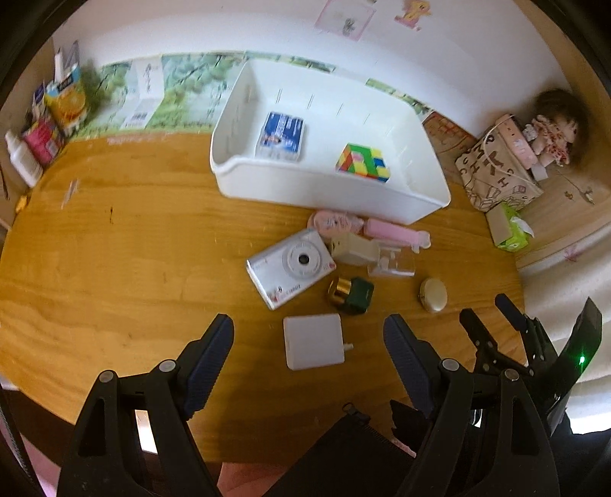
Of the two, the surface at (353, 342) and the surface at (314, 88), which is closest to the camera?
the surface at (353, 342)
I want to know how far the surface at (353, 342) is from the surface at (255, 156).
26.8 centimetres
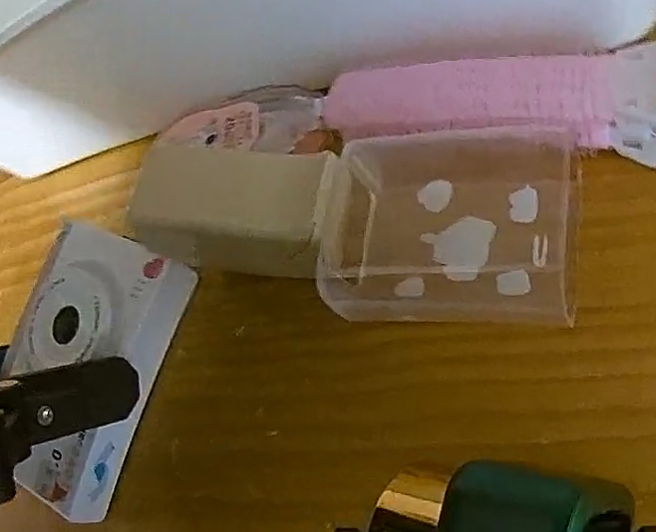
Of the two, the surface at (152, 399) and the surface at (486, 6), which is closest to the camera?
the surface at (486, 6)
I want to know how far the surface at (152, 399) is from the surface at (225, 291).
4.2 centimetres
